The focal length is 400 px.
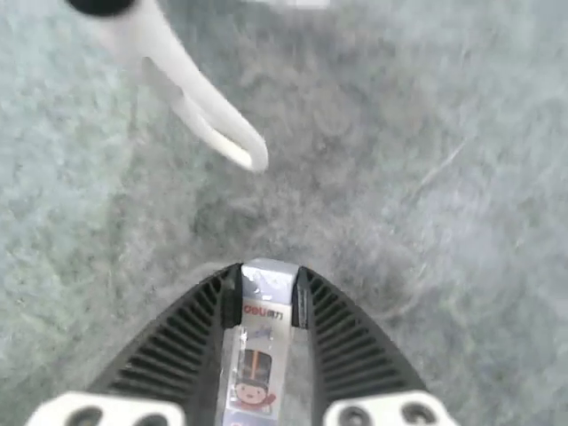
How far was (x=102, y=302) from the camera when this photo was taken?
0.643 feet

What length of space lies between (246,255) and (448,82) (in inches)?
5.84

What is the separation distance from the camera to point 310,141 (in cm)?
21.8

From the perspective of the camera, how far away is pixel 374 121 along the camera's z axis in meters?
0.221

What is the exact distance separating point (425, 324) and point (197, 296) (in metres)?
0.125

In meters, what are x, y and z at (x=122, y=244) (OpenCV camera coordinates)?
(-0.087, 0.016, 0.204)

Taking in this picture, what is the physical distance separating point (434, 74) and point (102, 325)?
0.220 meters

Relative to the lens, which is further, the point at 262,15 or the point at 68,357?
the point at 262,15

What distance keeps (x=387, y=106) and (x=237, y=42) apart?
96 millimetres

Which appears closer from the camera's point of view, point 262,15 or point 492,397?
point 492,397

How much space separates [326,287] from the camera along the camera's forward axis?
11.9cm

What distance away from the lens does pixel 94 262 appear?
0.202 metres

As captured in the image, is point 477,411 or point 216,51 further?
point 216,51

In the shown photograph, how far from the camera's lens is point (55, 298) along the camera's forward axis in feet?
0.646

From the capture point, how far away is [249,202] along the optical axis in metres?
0.209

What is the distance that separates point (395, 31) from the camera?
23.6 centimetres

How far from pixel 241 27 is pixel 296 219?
0.406 ft

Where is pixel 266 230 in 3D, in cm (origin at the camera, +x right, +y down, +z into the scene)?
(-1.3, 0.9, 20.5)

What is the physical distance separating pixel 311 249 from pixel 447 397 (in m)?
0.092

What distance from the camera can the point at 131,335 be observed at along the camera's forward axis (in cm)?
19.2

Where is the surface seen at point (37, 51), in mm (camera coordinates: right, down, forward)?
(-155, -99, 244)
